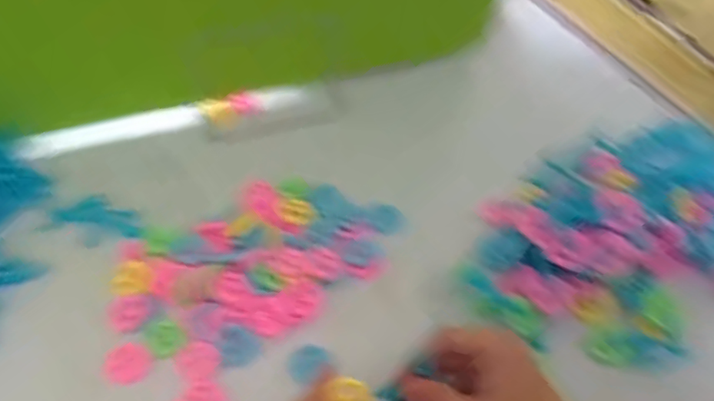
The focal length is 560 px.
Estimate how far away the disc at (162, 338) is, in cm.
41.8
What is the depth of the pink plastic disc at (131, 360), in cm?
41.2
